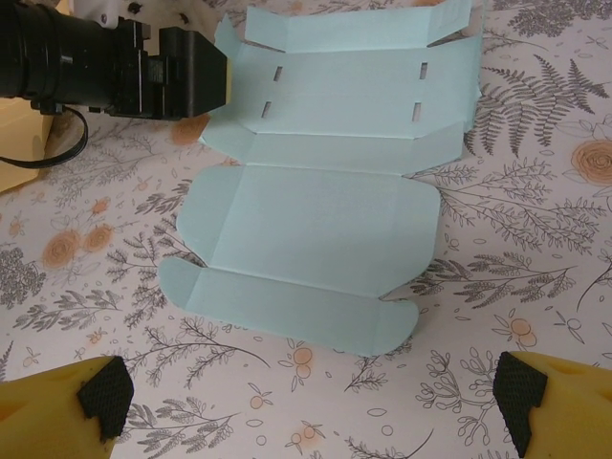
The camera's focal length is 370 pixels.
**Question:** Which of the box blank located at column 330, row 183 or point column 343, row 84 is the shorter distance from the camera?
**Answer:** box blank located at column 330, row 183

**Question:** Find the real distance, not the image one, between the box blank located at column 330, row 183 and point column 433, row 280. Give it in inches.
**Answer:** 4.6

**Question:** Does point column 433, row 280 fall at a range of less than 5.1 inches from the camera?
**Answer:** no

**Question:** Depth reading at point column 109, row 99? Give it in inches.
**Answer:** 10.3

